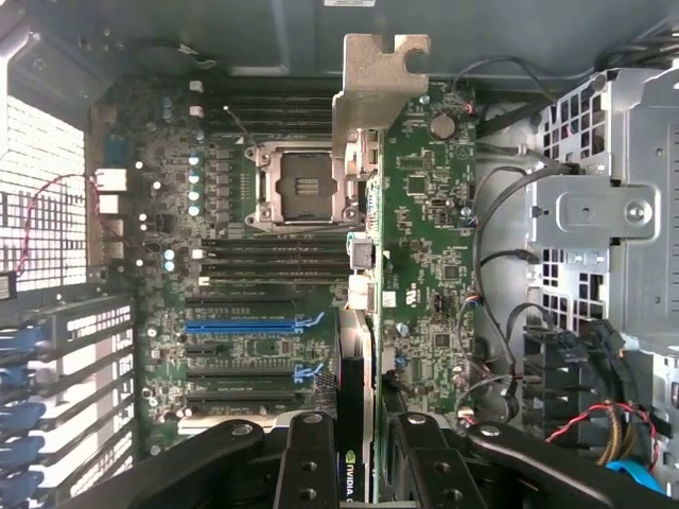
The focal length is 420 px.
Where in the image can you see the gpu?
[373, 100]

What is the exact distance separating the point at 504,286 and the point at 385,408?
28.4 centimetres

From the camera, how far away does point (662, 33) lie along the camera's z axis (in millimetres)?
274

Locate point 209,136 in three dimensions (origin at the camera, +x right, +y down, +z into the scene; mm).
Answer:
(-107, -102, 345)

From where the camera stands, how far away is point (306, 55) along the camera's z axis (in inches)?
12.40

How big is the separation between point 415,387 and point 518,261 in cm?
14.4

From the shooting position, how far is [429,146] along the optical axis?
0.354 metres

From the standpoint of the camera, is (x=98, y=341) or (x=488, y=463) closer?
(x=488, y=463)

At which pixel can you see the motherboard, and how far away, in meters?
(431, 266), 0.355 meters

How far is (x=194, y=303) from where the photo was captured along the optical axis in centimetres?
34.3

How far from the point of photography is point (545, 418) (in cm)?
28.7

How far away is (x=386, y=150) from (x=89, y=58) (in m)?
0.221

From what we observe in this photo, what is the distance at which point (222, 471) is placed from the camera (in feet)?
0.291

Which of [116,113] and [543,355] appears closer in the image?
[543,355]

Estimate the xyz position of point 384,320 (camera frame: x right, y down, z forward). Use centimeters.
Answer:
(3.9, 5.2, 35.5)

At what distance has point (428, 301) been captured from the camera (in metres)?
0.356

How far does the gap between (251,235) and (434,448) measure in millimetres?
279

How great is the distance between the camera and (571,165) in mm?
298
